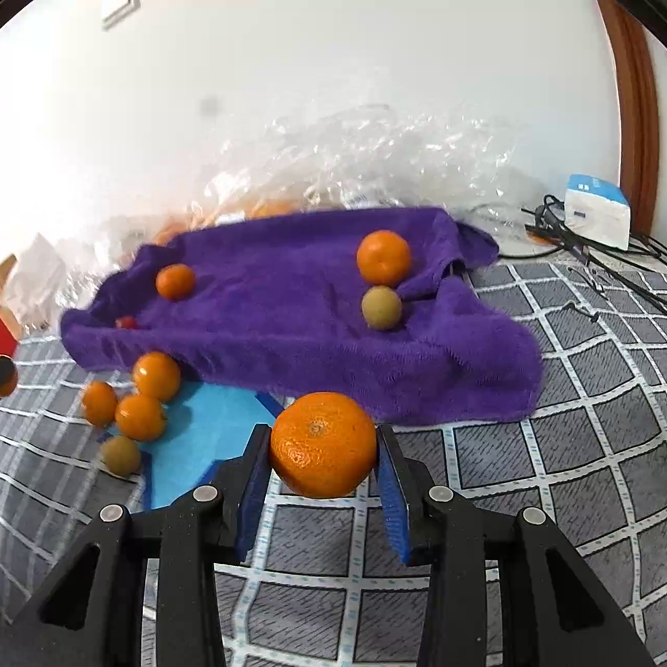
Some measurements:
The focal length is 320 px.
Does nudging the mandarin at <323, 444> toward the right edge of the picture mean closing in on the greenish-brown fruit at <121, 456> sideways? no
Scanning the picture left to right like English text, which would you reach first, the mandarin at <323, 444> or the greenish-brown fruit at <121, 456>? the greenish-brown fruit
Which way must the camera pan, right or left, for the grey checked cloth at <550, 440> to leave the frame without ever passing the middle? left
